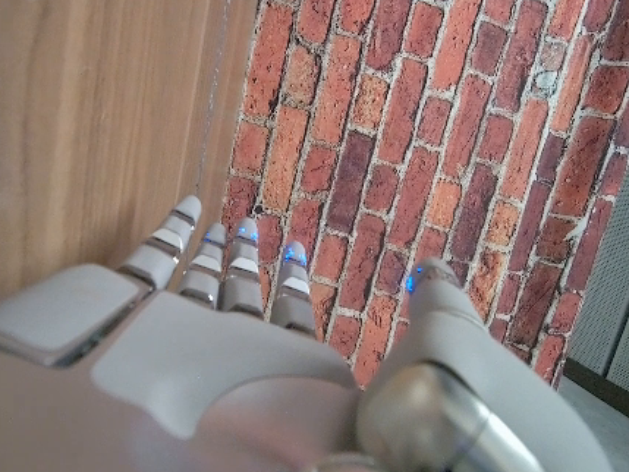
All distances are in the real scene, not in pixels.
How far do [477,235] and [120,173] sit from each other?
0.73m

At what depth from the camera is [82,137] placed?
129 mm

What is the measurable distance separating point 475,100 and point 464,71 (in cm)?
5.8

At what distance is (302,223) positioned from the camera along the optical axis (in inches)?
26.41

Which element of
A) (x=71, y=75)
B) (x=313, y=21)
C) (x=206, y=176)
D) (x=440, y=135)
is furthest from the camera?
(x=440, y=135)

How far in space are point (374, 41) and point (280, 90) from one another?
7.69 inches

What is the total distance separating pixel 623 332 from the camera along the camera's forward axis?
52.56 inches

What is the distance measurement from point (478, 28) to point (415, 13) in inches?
5.04

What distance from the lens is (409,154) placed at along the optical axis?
2.242ft

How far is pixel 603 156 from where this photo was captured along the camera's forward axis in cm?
74.2

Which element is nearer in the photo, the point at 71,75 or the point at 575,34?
the point at 71,75

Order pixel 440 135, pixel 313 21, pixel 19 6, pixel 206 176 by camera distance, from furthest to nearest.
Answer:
pixel 440 135 → pixel 313 21 → pixel 206 176 → pixel 19 6

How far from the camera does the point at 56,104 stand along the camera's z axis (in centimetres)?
10.9

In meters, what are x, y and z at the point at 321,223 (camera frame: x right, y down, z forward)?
(0.011, -0.024, 0.677)

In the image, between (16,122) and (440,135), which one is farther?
(440,135)

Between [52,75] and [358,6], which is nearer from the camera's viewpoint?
[52,75]

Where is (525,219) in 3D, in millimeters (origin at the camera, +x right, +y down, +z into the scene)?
(450, -34, 766)

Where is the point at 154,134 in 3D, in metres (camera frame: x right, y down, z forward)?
(-0.109, -0.064, 0.208)

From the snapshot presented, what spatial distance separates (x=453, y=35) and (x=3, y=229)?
2.485 ft

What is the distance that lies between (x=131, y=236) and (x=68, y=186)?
0.267 ft

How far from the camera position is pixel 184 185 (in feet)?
1.01

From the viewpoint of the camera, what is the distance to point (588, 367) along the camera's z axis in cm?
146.6

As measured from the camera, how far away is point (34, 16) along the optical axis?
0.303 feet
